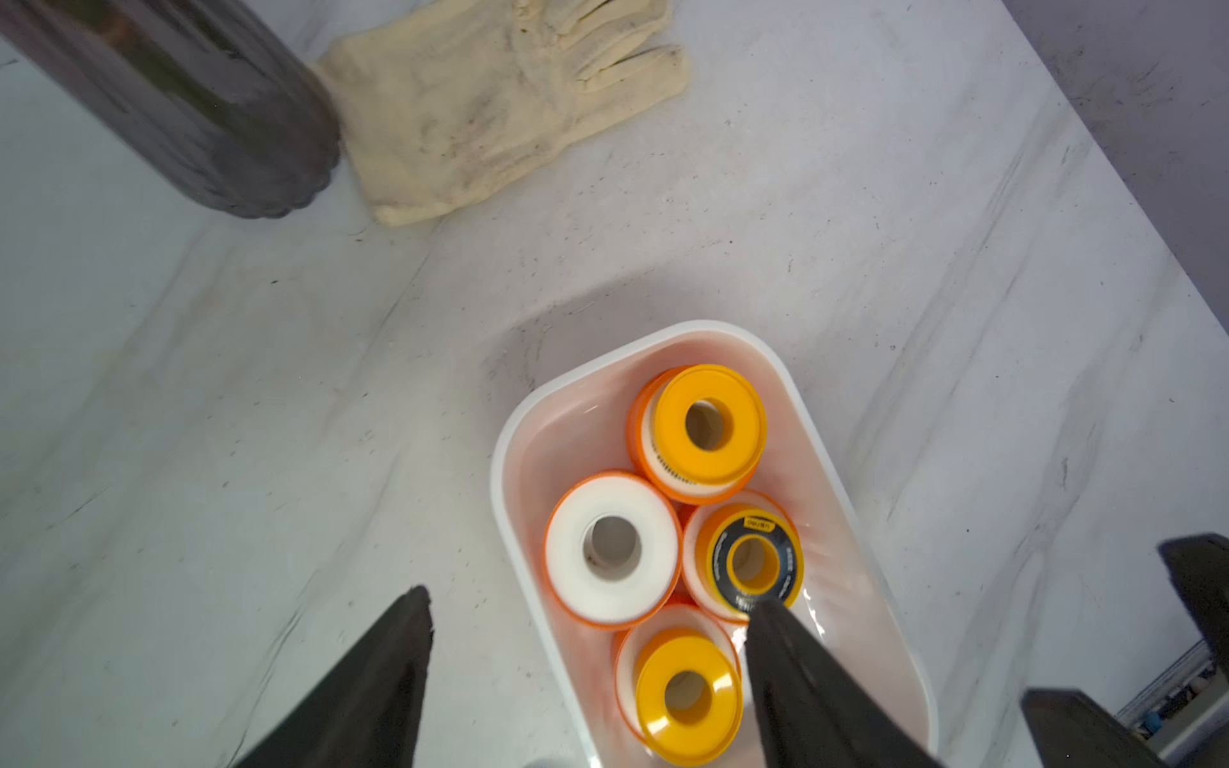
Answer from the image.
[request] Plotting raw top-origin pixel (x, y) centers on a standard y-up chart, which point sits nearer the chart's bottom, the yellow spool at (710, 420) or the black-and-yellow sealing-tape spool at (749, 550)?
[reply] The yellow spool.
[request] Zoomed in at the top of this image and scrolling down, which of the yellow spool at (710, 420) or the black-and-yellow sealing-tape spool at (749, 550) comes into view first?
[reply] The yellow spool.
